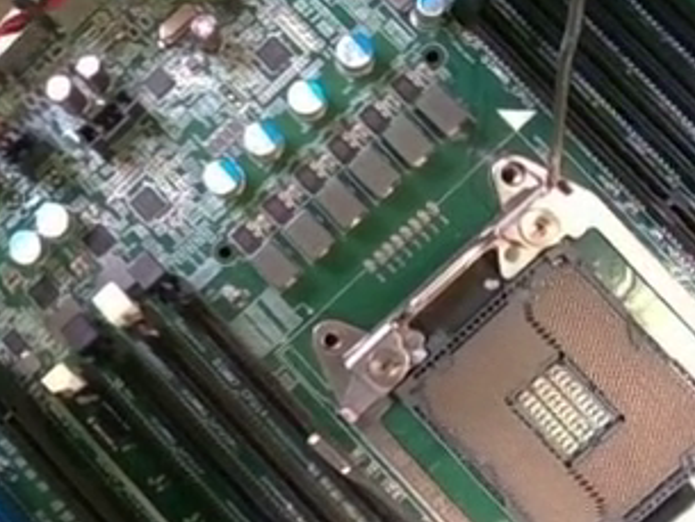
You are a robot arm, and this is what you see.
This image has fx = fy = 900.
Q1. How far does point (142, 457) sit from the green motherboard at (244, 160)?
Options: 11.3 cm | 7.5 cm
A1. 7.5 cm

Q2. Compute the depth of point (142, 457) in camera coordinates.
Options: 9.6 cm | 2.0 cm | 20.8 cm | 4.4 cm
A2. 20.8 cm

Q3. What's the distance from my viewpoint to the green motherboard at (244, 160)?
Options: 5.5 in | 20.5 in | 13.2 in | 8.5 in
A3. 8.5 in

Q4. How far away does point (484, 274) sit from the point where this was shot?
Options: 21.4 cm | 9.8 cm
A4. 21.4 cm

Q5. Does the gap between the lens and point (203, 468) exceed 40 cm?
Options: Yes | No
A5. No

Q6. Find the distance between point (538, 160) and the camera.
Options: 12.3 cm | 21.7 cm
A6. 21.7 cm

